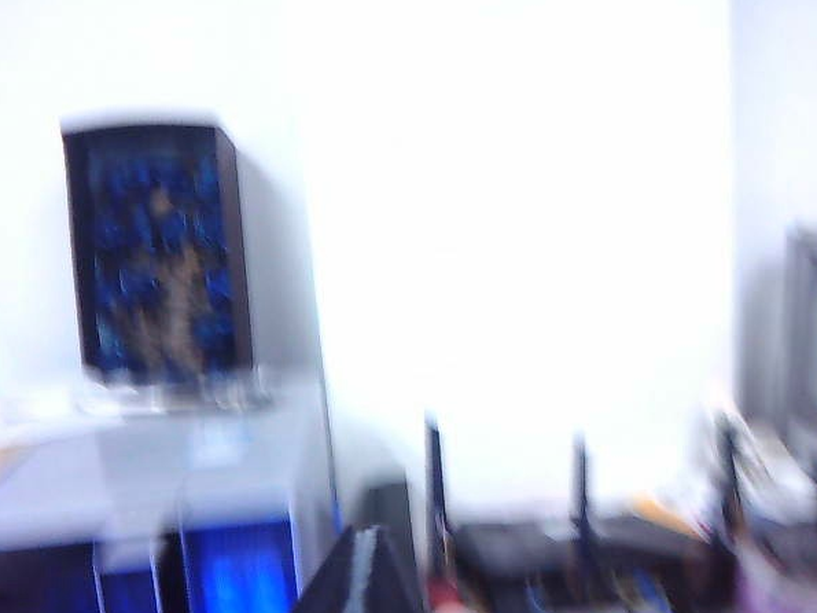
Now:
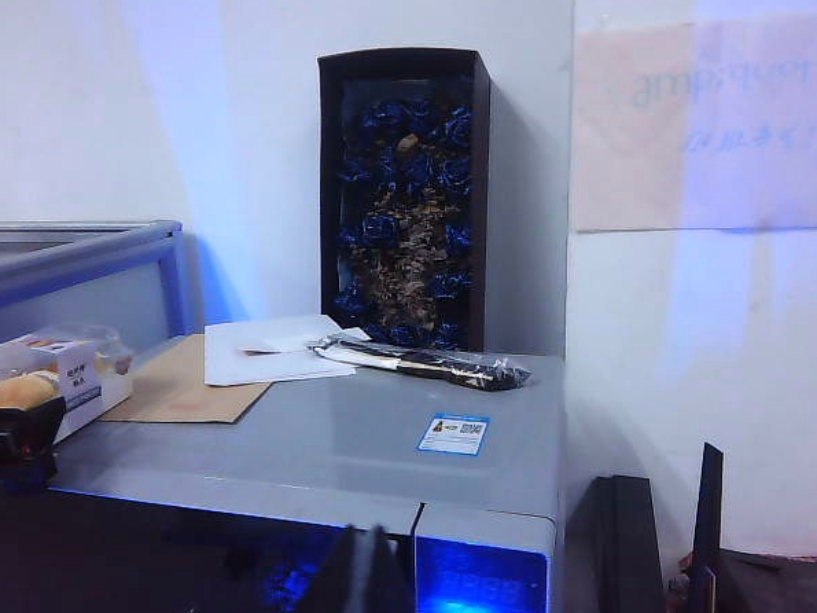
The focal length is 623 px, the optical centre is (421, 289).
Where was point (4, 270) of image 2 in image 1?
out of view
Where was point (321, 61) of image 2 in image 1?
[66, 136]
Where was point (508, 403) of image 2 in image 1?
[270, 421]
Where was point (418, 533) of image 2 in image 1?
[188, 526]
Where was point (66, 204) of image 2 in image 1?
out of view
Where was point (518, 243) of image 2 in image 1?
[278, 292]
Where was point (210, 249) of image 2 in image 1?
out of view
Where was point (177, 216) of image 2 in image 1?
out of view
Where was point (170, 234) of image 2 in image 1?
out of view
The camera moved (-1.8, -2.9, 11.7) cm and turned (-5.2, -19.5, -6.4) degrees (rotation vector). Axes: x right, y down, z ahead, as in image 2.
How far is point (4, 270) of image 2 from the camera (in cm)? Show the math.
Match in image 1: out of view, so can't triangulate
Depth ≈ 69.3 cm
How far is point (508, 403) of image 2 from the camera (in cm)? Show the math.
Match in image 1: (270, 421)
Lens distortion: small
Without the rotation = (270, 421) rotated by (5.2, 19.5, 6.4) degrees = (475, 355)
Parallax in y = 355 − 403 = -48 px
Pixels from centre = 355 − 289 = 66 px
Depth = (focal length × move down − pixels from centre × move ahead) / parallax = (623 × (-2.9) − 66 × 11.7) / (-48) = (-1806.7 − 772.2) / (-48) = -2578.9 / (-48) = 53.7 cm
